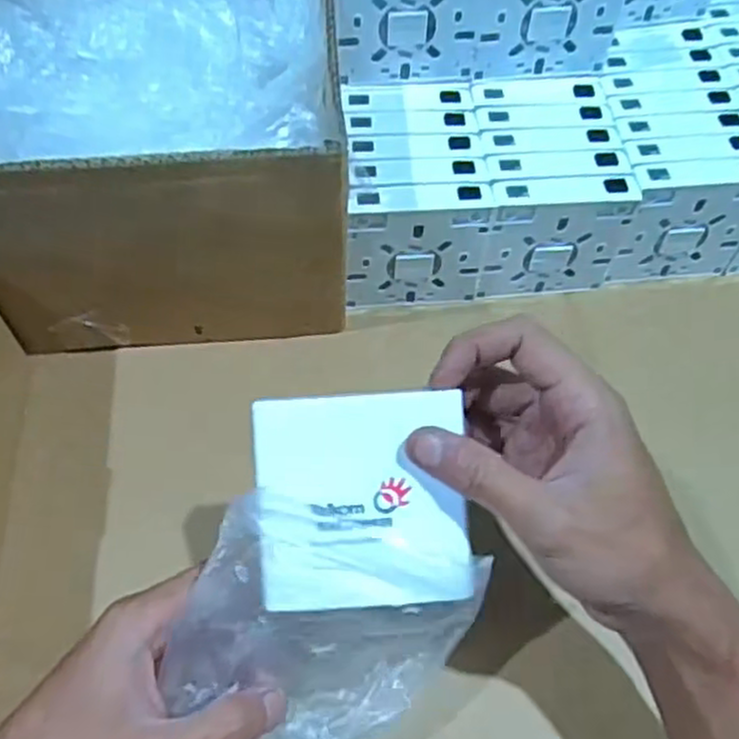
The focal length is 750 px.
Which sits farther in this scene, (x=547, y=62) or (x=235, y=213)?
(x=547, y=62)

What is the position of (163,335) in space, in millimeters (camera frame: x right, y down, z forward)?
(-127, -21, 460)

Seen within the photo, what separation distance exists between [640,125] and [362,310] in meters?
0.207

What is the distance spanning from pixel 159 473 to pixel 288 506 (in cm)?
16.1

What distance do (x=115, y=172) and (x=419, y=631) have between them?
248 millimetres

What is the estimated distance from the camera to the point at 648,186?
1.434ft

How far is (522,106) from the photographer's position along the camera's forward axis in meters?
0.473

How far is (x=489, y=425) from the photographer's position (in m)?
0.343

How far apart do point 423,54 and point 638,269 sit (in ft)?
0.645

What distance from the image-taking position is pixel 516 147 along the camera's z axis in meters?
0.453

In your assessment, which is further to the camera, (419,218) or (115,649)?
(419,218)

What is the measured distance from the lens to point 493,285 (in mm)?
486

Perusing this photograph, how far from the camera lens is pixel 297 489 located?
0.987 feet

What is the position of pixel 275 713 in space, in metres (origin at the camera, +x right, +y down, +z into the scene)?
(-0.039, 0.145, 0.312)

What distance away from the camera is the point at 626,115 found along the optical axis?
0.472 meters

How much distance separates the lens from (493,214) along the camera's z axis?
434mm

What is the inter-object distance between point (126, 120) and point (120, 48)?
4.29 inches

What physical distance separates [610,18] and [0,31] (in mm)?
361

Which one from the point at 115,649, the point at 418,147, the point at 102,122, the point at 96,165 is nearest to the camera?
the point at 115,649

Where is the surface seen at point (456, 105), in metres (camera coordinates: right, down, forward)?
(0.055, -0.165, 0.471)

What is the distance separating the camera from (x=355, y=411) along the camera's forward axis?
0.305 m

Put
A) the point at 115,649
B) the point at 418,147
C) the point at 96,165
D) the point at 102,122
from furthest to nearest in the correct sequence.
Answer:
the point at 418,147
the point at 102,122
the point at 96,165
the point at 115,649

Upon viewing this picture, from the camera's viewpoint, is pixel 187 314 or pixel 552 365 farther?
pixel 187 314
